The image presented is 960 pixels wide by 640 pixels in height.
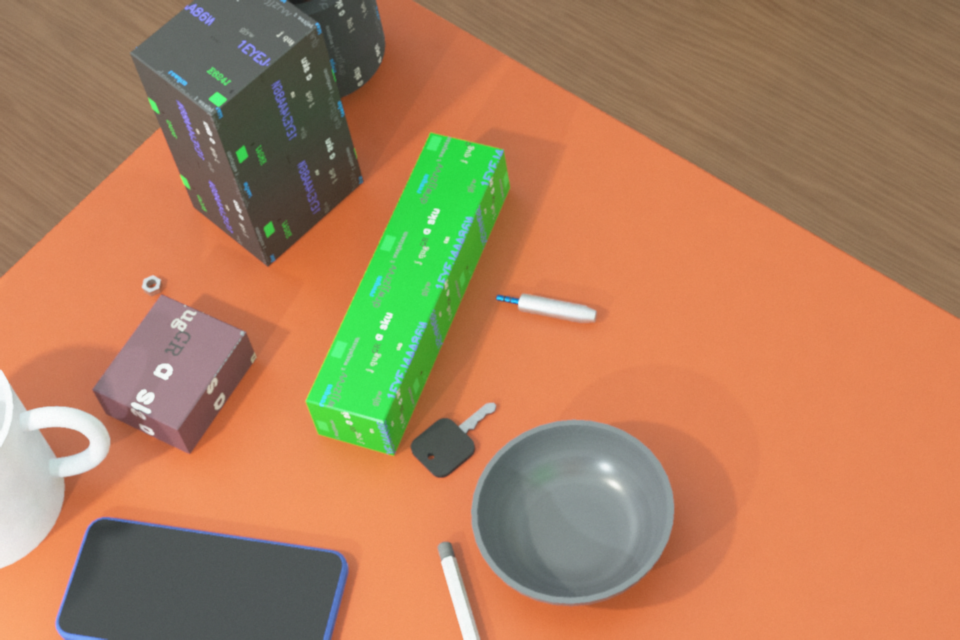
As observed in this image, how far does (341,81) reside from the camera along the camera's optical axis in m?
1.136

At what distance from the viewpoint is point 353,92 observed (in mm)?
1156

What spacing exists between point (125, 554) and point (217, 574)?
0.051m

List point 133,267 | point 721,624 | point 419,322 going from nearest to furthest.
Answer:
1. point 721,624
2. point 419,322
3. point 133,267

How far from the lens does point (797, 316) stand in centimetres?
104.2

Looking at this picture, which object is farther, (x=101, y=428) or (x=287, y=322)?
(x=287, y=322)

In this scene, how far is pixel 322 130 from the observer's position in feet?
3.474

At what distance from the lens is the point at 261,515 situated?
3.331ft

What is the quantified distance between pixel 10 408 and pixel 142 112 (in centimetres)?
133.8

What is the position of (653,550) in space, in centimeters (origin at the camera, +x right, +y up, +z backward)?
(8.5, -11.3, -96.0)

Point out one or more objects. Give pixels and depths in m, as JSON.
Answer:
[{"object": "key", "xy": [448, 443], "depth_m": 1.021}, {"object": "mug", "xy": [37, 469], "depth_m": 0.996}]

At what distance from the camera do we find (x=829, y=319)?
1.039m

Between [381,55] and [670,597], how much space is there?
0.382m

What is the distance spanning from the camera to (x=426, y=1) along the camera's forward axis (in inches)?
90.58

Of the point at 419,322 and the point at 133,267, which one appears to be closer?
the point at 419,322

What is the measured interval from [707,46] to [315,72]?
4.124ft

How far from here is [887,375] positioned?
101.7 centimetres

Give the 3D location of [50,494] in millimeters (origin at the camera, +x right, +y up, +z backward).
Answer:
(-224, -91, -1015)
